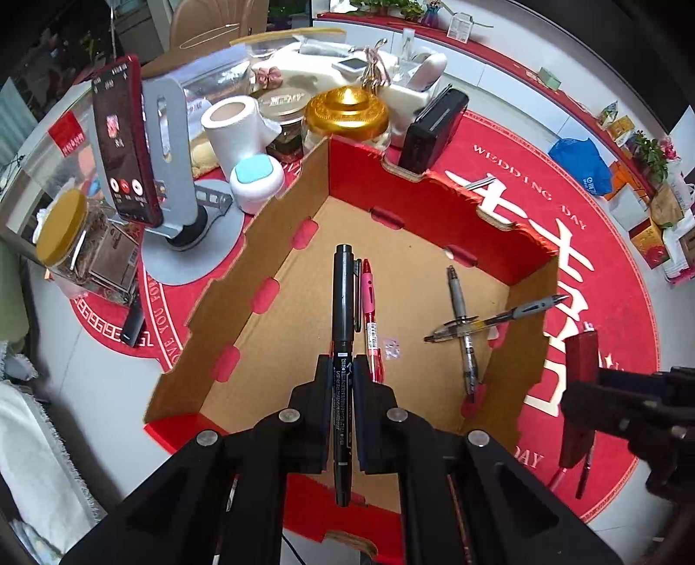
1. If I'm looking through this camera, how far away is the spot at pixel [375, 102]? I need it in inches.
8.9 in
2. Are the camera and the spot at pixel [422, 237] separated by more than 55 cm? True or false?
false
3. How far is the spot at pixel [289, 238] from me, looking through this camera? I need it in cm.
25.5 cm
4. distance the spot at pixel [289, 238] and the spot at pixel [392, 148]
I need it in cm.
20.5 cm
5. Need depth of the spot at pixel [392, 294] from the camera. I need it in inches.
10.2 in
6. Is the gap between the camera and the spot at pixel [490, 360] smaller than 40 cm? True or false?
true
